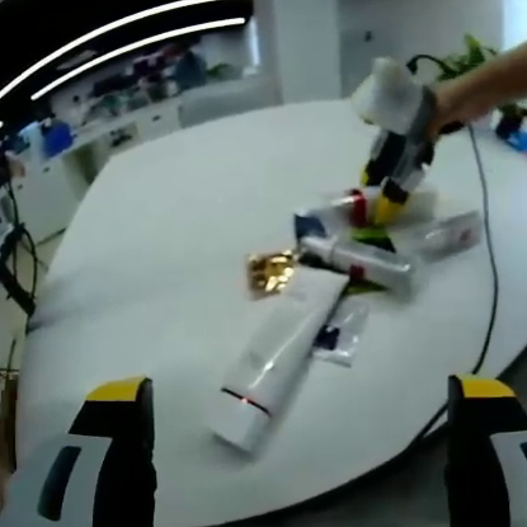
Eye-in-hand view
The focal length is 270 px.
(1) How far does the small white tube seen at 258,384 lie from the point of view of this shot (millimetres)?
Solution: 183 mm
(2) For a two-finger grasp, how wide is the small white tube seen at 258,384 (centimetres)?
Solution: 4.8 cm
